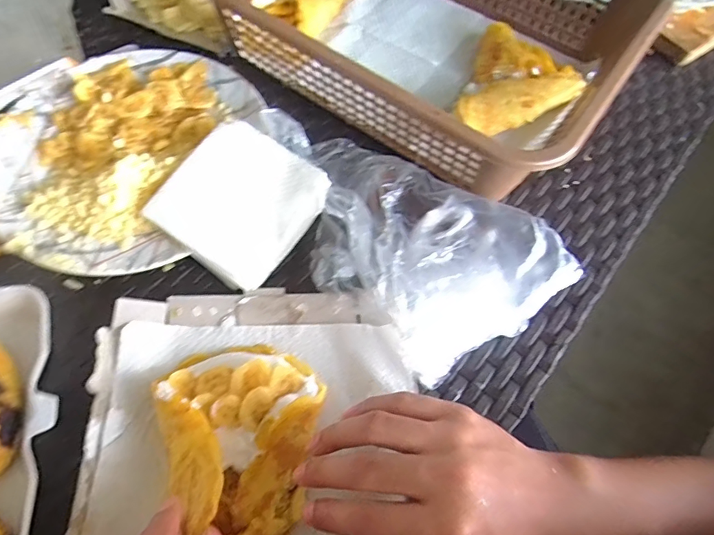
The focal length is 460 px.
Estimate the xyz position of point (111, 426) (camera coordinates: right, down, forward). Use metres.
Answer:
(-0.155, 0.101, 0.293)

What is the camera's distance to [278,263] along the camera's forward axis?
0.346m

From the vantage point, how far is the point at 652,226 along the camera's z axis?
1.136m

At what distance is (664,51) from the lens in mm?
456

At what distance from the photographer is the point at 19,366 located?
1.019 feet

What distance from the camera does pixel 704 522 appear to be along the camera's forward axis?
0.288 meters

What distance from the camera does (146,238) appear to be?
34.8 centimetres

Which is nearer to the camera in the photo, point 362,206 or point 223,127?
point 362,206

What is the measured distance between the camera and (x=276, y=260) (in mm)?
345

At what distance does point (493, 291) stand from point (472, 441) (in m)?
0.108

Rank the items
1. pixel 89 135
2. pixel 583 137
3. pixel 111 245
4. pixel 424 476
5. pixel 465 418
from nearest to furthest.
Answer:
pixel 424 476 < pixel 465 418 < pixel 583 137 < pixel 111 245 < pixel 89 135

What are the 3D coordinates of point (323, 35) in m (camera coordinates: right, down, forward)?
(-0.032, -0.225, 0.448)

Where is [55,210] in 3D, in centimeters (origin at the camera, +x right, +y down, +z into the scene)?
(-22.7, -4.3, 34.8)

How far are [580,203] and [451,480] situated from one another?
270 millimetres

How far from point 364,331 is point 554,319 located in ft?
0.474

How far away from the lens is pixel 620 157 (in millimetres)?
417

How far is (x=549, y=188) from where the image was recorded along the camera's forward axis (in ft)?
1.313

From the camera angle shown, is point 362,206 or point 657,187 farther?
point 657,187

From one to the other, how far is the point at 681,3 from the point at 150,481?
25.46 inches

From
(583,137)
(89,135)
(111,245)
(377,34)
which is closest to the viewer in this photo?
(583,137)

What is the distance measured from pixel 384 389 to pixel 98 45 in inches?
16.67

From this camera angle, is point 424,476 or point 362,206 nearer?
point 424,476

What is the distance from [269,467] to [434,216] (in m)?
0.209
